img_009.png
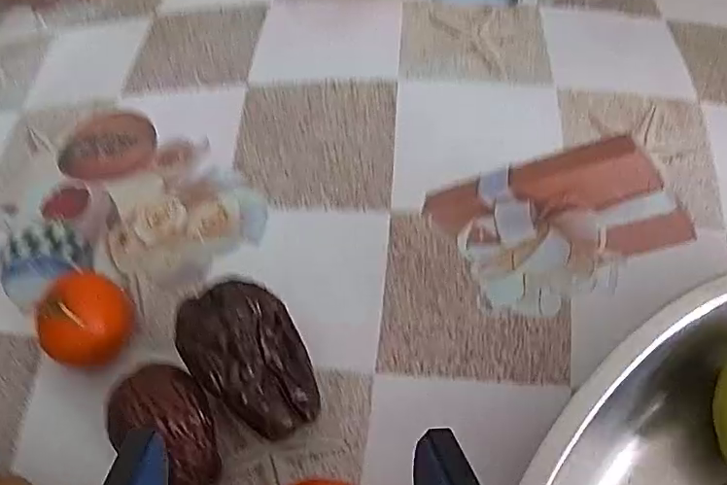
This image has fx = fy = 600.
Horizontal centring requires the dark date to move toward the right.
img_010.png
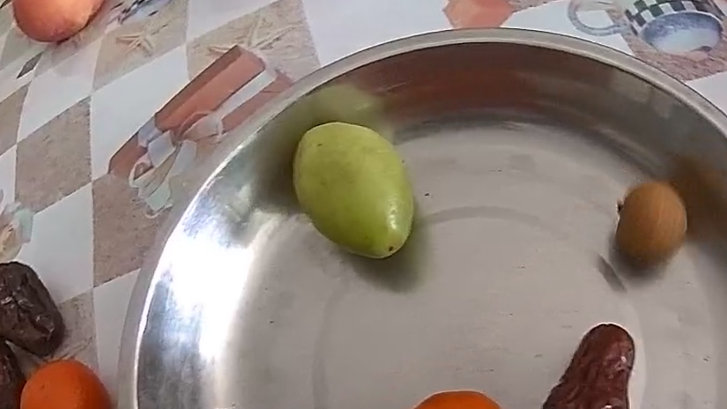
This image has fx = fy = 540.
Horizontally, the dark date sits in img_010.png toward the right.
